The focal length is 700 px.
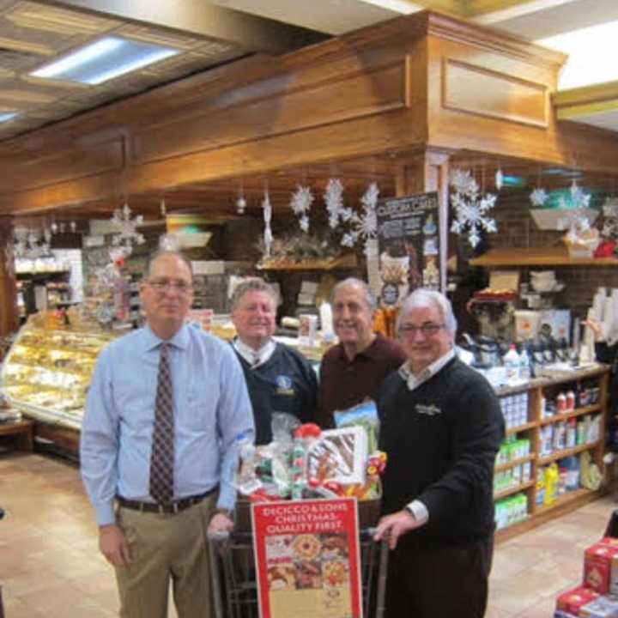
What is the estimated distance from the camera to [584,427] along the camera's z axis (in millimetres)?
5566

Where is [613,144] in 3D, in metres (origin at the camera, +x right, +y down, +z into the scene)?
(2.35, -1.27, 5.44)

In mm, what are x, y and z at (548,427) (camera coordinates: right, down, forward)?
(1775, 876, 5223)

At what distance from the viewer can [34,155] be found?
7555 millimetres

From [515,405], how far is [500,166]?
1.70 meters

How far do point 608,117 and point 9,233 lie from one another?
7054 millimetres

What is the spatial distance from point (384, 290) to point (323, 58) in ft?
4.66

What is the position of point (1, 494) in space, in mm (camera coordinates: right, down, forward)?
(-2557, 1544, 5844)

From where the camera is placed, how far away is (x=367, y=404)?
2.32 meters

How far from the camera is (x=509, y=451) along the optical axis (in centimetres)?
484

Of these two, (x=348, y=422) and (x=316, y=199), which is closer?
(x=348, y=422)

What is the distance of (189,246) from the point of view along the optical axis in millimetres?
9922

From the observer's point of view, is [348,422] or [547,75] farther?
[547,75]

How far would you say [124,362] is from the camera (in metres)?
2.44

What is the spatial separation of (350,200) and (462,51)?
3918 millimetres

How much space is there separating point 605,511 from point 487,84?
3364 millimetres

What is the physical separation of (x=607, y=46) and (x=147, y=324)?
11.7 ft

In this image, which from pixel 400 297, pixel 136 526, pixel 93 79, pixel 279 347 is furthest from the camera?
pixel 93 79

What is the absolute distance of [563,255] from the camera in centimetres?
641

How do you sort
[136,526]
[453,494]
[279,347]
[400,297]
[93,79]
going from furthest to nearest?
[93,79], [400,297], [279,347], [136,526], [453,494]

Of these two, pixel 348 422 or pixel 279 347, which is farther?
pixel 279 347

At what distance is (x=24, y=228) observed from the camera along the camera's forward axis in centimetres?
1021

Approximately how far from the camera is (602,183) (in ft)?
20.8
